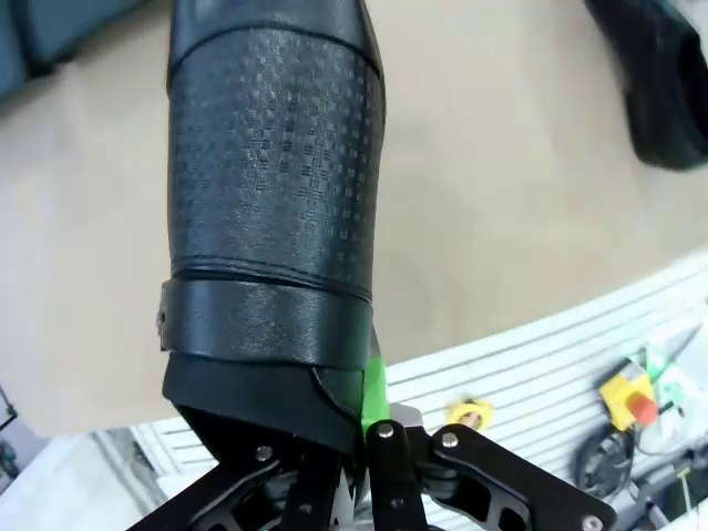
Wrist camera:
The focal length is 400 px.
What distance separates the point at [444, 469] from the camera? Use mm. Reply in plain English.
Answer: The camera is separated from the point at [444, 469] by 98 mm.
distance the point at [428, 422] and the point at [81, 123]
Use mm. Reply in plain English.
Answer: A straight line from the point at [428, 422] to the point at [81, 123] would be 564 mm long.
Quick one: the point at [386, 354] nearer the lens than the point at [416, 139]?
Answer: No.
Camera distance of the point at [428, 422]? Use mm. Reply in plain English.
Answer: In this image, the depth of the point at [428, 422] is roughly 542 mm.
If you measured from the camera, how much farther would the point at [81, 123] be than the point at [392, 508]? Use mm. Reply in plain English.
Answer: The front-to-back separation from the point at [392, 508] back to the point at [81, 123] is 221 mm.
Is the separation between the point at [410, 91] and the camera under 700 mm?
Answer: Yes.
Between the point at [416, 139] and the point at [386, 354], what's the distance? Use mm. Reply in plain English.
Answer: As the crow flies, the point at [416, 139] to the point at [386, 354] is 191 mm.
